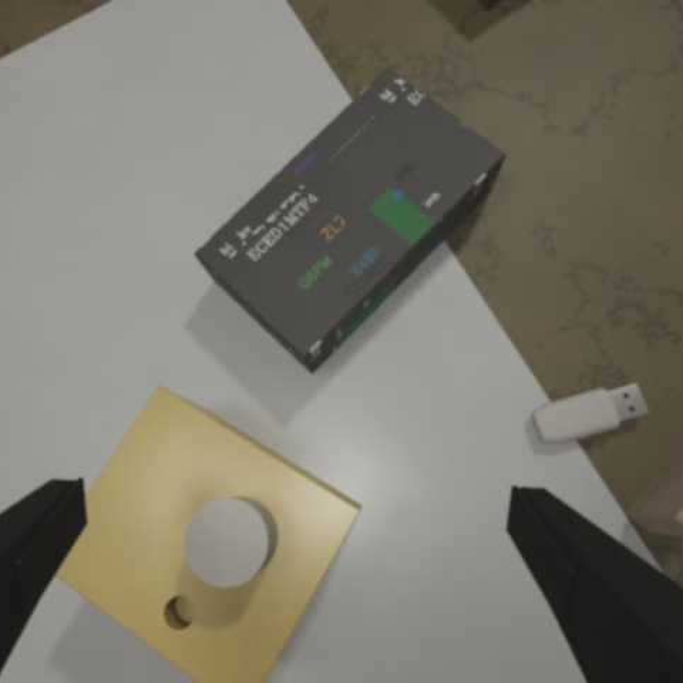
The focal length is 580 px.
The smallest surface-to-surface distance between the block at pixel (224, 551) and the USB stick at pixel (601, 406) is 7.3 centimetres.
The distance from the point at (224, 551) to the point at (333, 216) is 12.9 centimetres.
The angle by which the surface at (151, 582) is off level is 0 degrees.
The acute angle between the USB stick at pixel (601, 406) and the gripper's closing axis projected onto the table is 16 degrees.
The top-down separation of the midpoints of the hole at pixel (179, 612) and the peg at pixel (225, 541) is 2.8 centimetres.
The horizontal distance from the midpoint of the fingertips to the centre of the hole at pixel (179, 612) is 5.2 centimetres.
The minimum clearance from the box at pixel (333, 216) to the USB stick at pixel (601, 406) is 7.3 centimetres.
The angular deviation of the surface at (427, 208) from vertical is 90 degrees.
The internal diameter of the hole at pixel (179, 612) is 1.0 centimetres.
